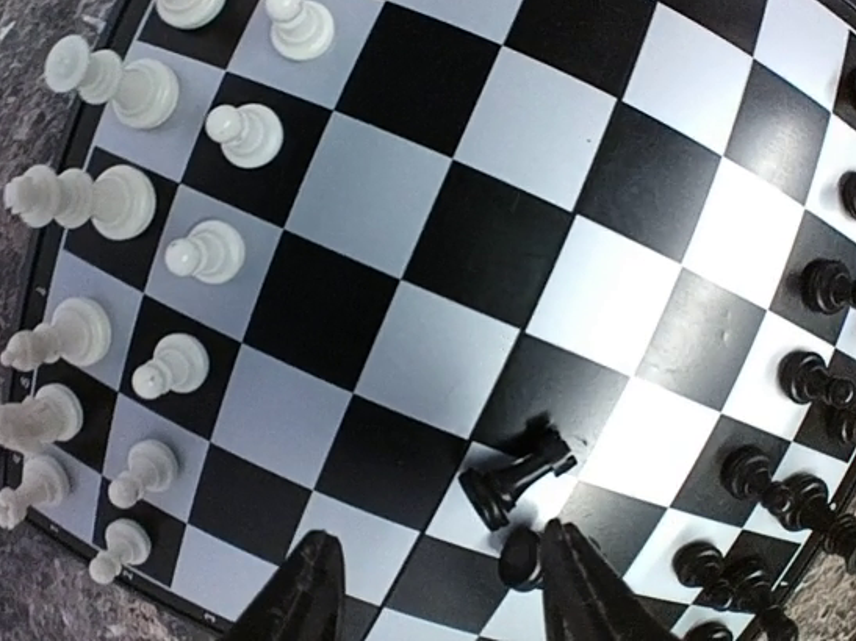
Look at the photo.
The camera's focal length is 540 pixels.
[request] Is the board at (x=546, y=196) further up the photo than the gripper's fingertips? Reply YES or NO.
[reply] YES
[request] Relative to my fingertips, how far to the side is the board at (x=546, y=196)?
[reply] 2.5cm to the right
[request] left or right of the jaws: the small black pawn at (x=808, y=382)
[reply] Right
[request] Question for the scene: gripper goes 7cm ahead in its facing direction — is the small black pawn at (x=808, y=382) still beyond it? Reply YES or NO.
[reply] NO
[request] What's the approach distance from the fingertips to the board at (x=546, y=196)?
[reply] 6.1cm
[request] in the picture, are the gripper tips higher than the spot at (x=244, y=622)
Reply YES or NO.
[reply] YES
